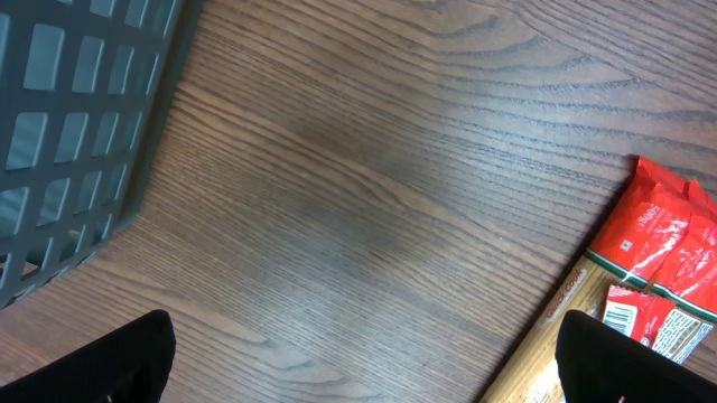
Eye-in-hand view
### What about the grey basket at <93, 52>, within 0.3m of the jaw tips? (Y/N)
Y.

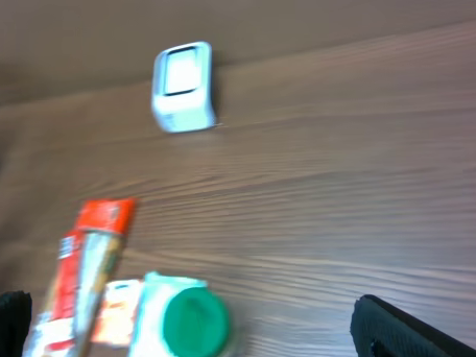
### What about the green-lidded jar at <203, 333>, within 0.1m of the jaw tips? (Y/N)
N.

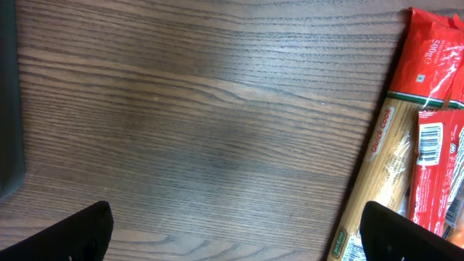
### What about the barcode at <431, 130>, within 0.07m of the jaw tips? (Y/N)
N.

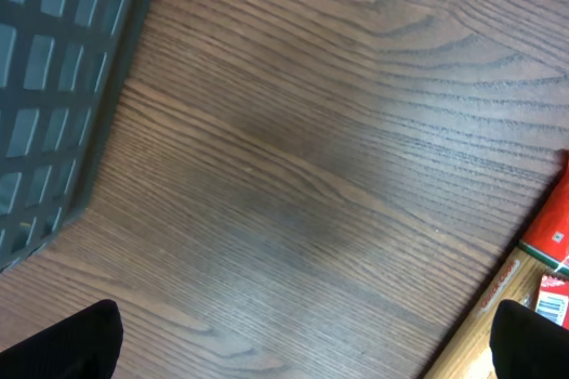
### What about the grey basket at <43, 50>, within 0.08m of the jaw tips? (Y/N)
N.

